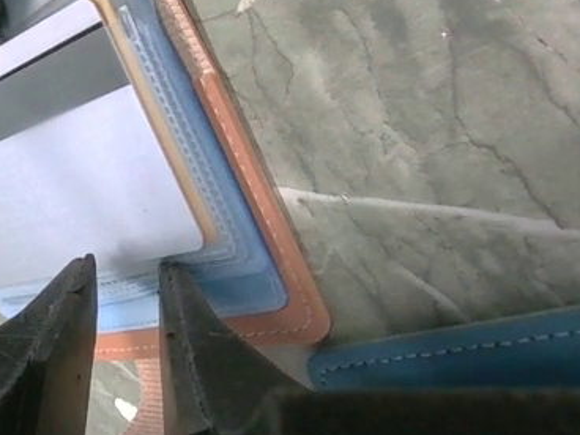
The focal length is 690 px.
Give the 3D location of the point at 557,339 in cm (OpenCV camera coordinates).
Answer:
(4.1, 1.9, 11.8)

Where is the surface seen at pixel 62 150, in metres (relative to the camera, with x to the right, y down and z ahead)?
(-0.051, -0.015, 0.146)

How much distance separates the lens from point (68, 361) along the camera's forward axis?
0.307ft

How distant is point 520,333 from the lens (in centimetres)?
12.1

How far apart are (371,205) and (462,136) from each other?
0.069ft

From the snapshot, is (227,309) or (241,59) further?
(227,309)

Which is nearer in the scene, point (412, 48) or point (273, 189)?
point (412, 48)

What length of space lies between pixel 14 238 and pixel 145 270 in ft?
0.14

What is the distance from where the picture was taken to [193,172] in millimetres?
135

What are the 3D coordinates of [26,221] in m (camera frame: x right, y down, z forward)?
(-0.065, 0.001, 0.162)

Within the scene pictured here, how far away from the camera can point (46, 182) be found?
152 mm

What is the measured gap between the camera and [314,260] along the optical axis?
0.14 meters

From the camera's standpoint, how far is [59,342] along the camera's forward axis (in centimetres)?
9.1

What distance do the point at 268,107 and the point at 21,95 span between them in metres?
0.06

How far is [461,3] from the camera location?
0.10 metres

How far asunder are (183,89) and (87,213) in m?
0.04

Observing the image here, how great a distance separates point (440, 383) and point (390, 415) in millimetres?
101

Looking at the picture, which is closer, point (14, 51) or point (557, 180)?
point (557, 180)

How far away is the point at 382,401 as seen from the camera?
35 millimetres

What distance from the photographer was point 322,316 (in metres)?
0.14

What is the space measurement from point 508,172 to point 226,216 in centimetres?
5.2
